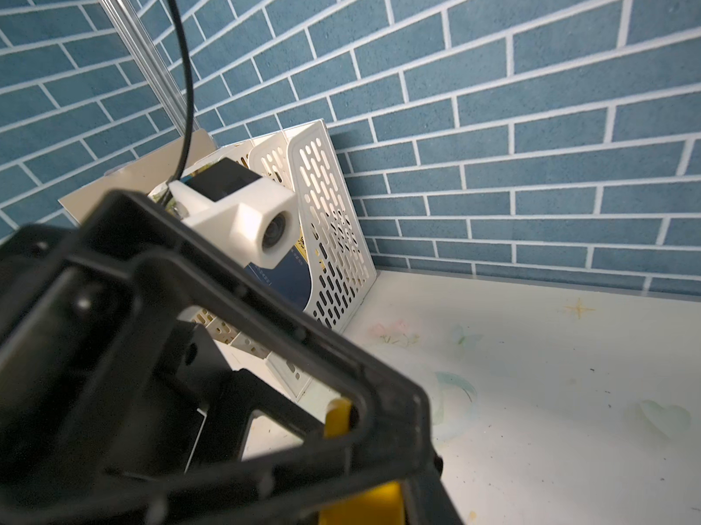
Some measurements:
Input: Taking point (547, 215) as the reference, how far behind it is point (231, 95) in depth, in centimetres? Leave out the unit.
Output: 15.4
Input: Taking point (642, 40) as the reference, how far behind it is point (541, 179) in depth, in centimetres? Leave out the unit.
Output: 10.6
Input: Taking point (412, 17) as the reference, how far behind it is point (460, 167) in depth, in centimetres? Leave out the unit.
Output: 7.2
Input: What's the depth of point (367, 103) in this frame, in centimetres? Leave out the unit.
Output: 42.4
